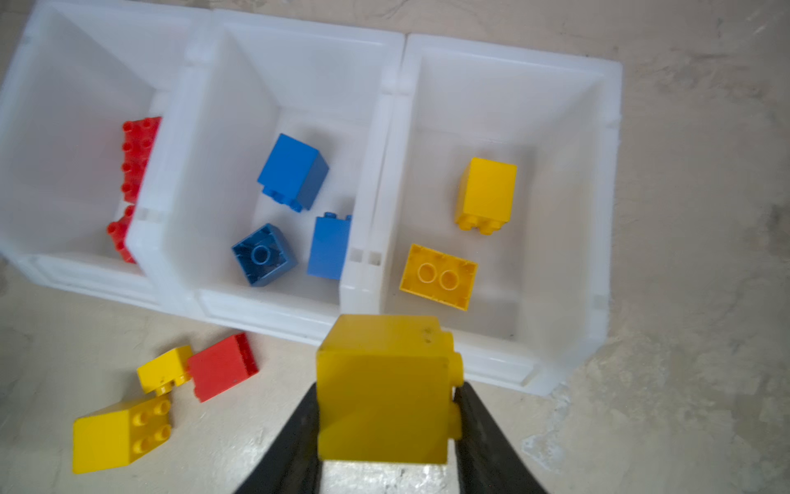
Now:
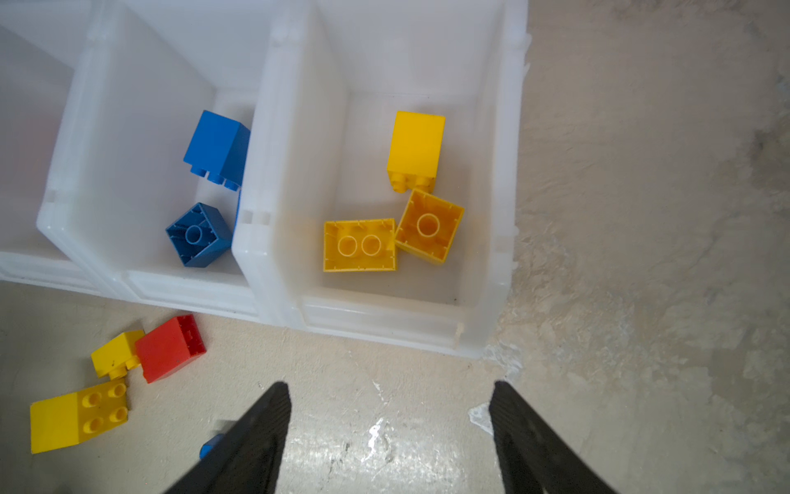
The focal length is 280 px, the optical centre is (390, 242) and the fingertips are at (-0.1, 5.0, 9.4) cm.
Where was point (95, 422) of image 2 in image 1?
[144, 441]
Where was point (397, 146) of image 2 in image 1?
[473, 190]
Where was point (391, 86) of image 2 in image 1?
[459, 129]
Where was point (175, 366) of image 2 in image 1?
[229, 385]
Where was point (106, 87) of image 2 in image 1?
[204, 108]
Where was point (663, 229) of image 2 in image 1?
[695, 283]
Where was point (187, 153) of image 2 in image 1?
[261, 175]
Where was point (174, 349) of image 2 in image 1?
[230, 368]
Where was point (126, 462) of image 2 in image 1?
[166, 483]
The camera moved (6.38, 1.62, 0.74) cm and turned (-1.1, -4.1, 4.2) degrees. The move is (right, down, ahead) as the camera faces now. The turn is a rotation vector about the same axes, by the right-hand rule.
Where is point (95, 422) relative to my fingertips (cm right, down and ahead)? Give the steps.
Same point in image 1: (144, 441)
Lens distortion: small
Without the rotation = (144, 441) rotated by (1.1, 4.1, -4.2) degrees = (194, 438)
Shift in x = 194 - 95 = 99 px
Pixels from centre = 194 - 390 = -196 px
Depth = (focal length * move right - pixels from centre * move ahead) / shift = (280 * 6.38 - (-196) * 0.74) / 99 = (1786.4 - (-145.04)) / 99 = 1931.44 / 99 = 19.5 cm
Right of the camera ~ -20.7 cm
Down from the camera ~ 11.8 cm
From the fingertips = (right, down, depth) - fingertips = (-20.7, 11.8, 19.5) - (-0.1, 5.0, 9.4) = (-20.6, 6.8, 10.1) cm
Would closing now pinch that exact spot? no
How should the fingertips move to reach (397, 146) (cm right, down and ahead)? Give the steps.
Same point in image 1: (473, 190)
Lens distortion: small
Without the rotation = (473, 190) rotated by (1.1, 4.1, -4.2) degrees = (491, 176)
Shift in x = 491 - 397 = 94 px
Pixels from centre = 491 - 390 = 101 px
Depth = (focal length * move right - pixels from centre * move ahead) / shift = (280 * 6.38 - 101 * 0.74) / 94 = (1786.4 - 74.74) / 94 = 1711.66 / 94 = 18.2 cm
Right of the camera ~ 0.4 cm
Down from the camera ~ -5.9 cm
From the fingertips = (right, down, depth) - fingertips = (0.4, -5.9, 18.2) - (-0.1, 5.0, 9.4) = (0.5, -10.9, 8.8) cm
Would closing now pinch that exact spot? no
